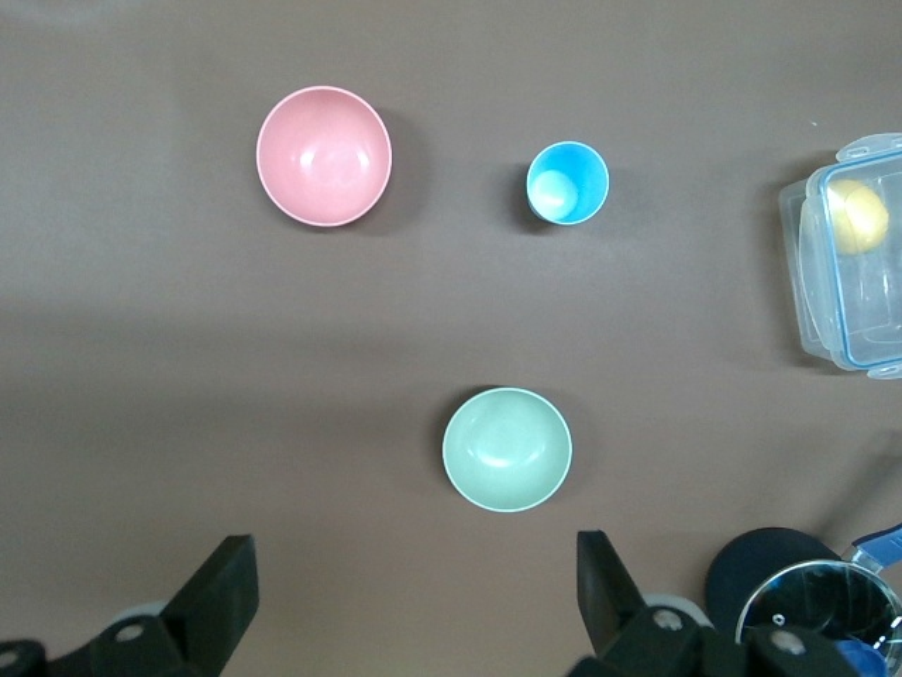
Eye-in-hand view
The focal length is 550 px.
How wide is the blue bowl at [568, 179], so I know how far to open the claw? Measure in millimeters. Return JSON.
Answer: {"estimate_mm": 84}
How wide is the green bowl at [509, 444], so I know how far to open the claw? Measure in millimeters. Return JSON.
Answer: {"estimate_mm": 139}
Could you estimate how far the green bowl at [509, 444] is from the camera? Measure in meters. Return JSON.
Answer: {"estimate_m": 0.619}
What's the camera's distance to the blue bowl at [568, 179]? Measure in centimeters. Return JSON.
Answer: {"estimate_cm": 57.9}
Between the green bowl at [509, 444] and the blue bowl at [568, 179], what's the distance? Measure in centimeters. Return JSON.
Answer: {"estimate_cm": 29.8}
